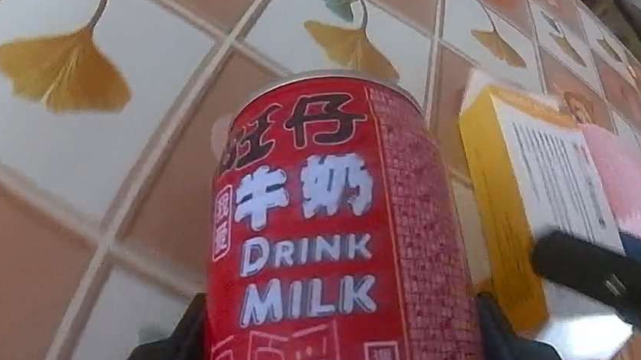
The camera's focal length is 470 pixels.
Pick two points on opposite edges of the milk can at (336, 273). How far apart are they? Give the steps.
Physical span ≈ 5.7 cm
Edges: (207, 283), (464, 264)
Span in the image = √((464 − 207)² + (283 − 264)²) = 258 px
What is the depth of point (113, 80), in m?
0.143
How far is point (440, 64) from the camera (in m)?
0.258
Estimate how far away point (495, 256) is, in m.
0.189
